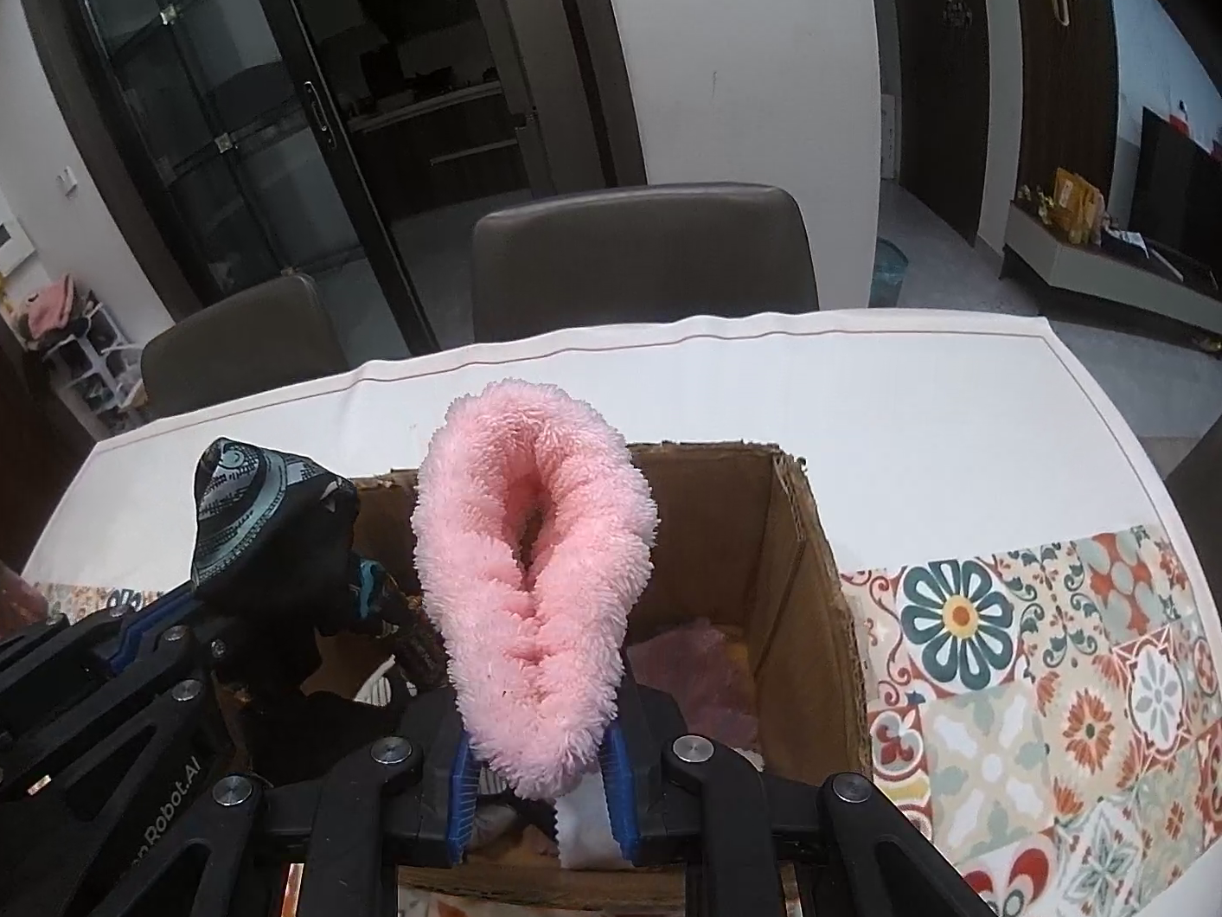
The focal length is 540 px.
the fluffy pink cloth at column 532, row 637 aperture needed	4.1 centimetres
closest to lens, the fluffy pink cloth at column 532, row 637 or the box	the fluffy pink cloth
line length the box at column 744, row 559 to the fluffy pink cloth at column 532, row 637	17.2 centimetres
